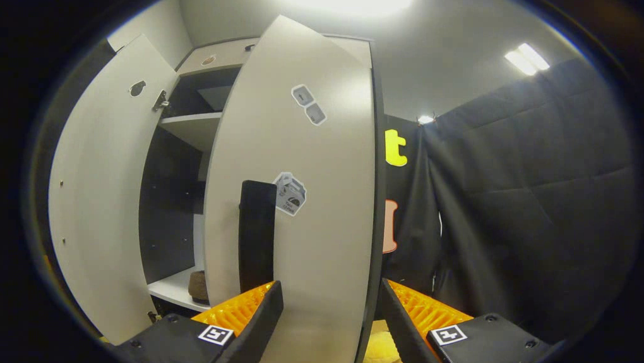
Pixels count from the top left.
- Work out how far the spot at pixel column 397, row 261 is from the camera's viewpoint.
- 41.4 in
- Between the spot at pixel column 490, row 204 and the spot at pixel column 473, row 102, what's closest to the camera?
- the spot at pixel column 490, row 204
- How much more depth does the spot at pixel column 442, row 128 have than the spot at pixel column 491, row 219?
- 17.0 in
